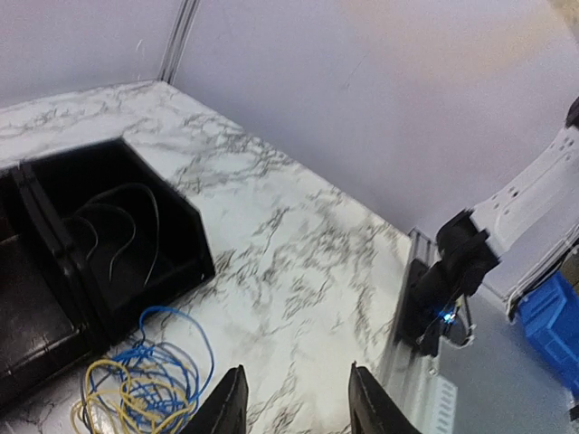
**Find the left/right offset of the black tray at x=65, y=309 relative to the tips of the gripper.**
7.4 inches to the left.

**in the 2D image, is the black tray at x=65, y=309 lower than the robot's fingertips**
No.

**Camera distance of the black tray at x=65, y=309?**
Close to 7.6 inches.

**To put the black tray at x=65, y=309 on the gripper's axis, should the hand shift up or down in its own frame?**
It's down.

